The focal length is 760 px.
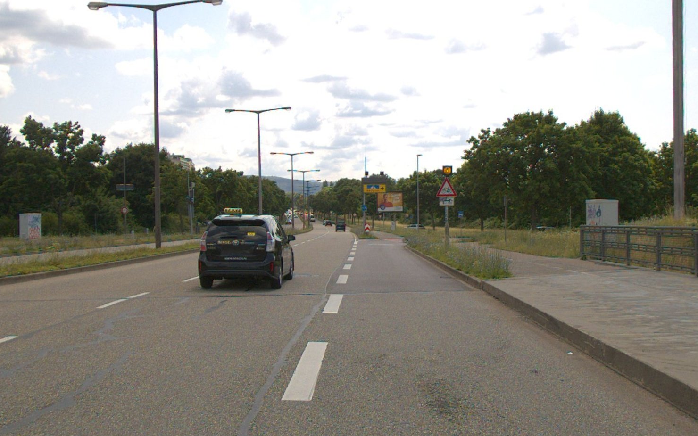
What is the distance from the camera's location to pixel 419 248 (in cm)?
3895

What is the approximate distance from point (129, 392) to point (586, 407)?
386 centimetres

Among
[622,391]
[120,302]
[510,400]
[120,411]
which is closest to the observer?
[120,411]

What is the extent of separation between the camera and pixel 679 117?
36.6 metres

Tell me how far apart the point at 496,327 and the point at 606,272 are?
799 cm

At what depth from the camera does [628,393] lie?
21.6 ft

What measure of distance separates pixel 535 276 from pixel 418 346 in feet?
30.2

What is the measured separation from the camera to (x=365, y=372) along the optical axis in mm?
7590

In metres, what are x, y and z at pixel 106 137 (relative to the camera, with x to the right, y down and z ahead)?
(-25.03, -7.90, 78.79)

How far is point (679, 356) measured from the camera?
24.5ft

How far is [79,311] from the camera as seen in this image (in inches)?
468

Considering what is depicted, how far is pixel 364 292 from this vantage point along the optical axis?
15.7m

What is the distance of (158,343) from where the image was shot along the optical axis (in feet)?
29.8

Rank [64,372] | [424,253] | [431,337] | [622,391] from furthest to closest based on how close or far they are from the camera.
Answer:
[424,253] > [431,337] > [64,372] > [622,391]

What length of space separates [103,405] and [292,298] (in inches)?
319

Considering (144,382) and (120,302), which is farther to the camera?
(120,302)

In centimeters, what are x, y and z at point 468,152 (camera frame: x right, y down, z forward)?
(1231, -641, 7856)

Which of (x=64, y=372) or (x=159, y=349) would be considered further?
(x=159, y=349)

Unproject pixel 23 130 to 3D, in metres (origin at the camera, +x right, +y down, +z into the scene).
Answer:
(-31.60, -8.09, 74.29)

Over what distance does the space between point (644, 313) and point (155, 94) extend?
2515cm

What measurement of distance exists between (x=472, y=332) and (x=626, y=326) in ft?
6.62

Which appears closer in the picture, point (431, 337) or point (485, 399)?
point (485, 399)

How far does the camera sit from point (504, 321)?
11592 millimetres
